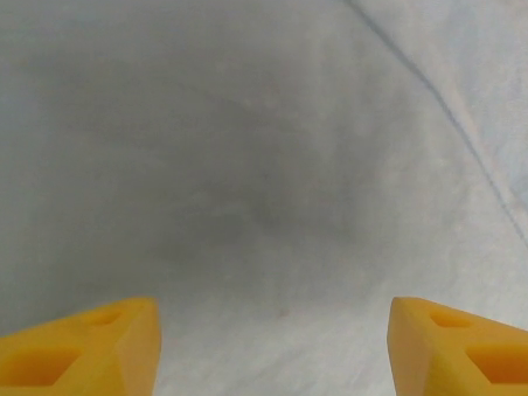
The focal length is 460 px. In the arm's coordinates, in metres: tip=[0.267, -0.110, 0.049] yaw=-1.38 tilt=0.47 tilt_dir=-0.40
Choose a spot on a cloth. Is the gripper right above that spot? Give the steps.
Cloth: pixel (221, 98)
Going straight down, the gripper lands at: (238, 270)
Offset right in the image: about -0.005 m
Offset up in the image: about 0.048 m
Image right, in the arm's axes = (cos(yaw), sin(yaw)) = (cos(-1.38), sin(-1.38)) = (0.190, -0.982)
Image up, in the arm's axes = (-sin(yaw), cos(yaw)) = (0.982, 0.190)
Move = offset right * image right + offset up * image up = -0.005 * (0.190, -0.982) + 0.048 * (0.982, 0.190) = (0.046, 0.014) m
New position = tip + move = (0.267, -0.110) + (0.046, 0.014) = (0.313, -0.096) m
Distance to move = sqrt(0.046^2 + 0.014^2) = 0.048 m
Lined up (within 0.02 m)? 0.048 >= 0.02, so no
